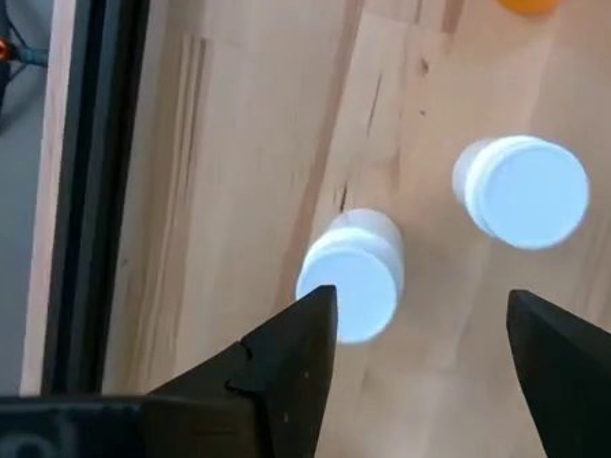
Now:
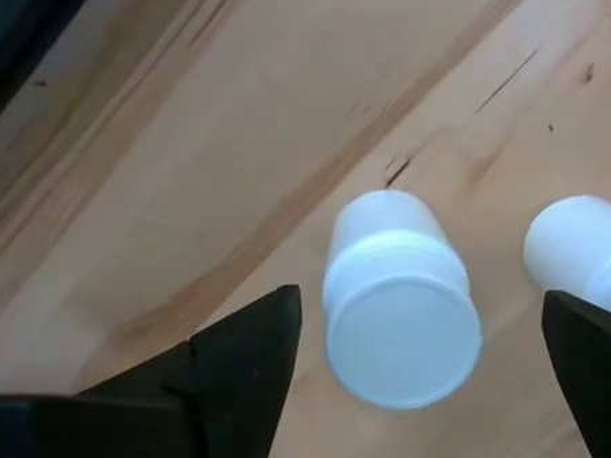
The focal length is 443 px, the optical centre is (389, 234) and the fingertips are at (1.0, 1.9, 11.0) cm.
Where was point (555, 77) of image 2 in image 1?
[405, 80]
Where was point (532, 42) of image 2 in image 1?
[375, 71]
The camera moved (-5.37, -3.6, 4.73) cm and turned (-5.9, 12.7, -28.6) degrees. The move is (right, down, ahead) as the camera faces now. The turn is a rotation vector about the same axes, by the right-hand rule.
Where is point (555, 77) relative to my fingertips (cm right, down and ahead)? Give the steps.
In image 1: (405, 80)
Lens distortion: small
With the camera's turn undone = (405, 80) rotated by (5.9, -12.7, 28.6) degrees = (395, 32)
Disparity in x = 395 − 555 = -160 px
Pixels from centre = 395 − 389 = 6 px
Depth = (focal length × move right − pixels from centre × move ahead) / disparity = (443 × (-5.37) − 6 × 4.73) / (-160) = (-2378.91 − 28.38) / (-160) = -2407.29 / (-160) = 15.0 cm
Right of the camera = (x − centre x) × depth / focal length = (555 − 389) × 15.0 / 443 = 5.6 cm
Down from the camera = (y − centre y) × depth / focal length = (77 − 234) × 15.0 / 443 = -5.3 cm
From the fingertips = (right, down, depth) − fingertips = (5.6, -5.3, 15.0) − (1.0, 1.9, 11.0) = (4.6, -7.2, 4.0) cm
Between the fingers? no
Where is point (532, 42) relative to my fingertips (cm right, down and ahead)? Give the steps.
In image 1: (375, 71)
Lens distortion: small
With the camera's turn undone = (375, 71) rotated by (5.9, -12.7, 28.6) degrees = (373, 6)
Disparity in x = 373 − 532 = -159 px
Pixels from centre = 373 − 389 = -16 px
Depth = (focal length × move right − pixels from centre × move ahead) / disparity = (443 × (-5.37) − (-16) × 4.73) / (-159) = (-2378.91 − (-75.68)) / (-159) = -2303.23 / (-159) = 14.5 cm
Right of the camera = (x − centre x) × depth / focal length = (532 − 389) × 14.5 / 443 = 4.7 cm
Down from the camera = (y − centre y) × depth / focal length = (42 − 234) × 14.5 / 443 = -6.3 cm
From the fingertips = (right, down, depth) − fingertips = (4.7, -6.3, 14.5) − (1.0, 1.9, 11.0) = (3.7, -8.2, 3.5) cm
Between the fingers? no
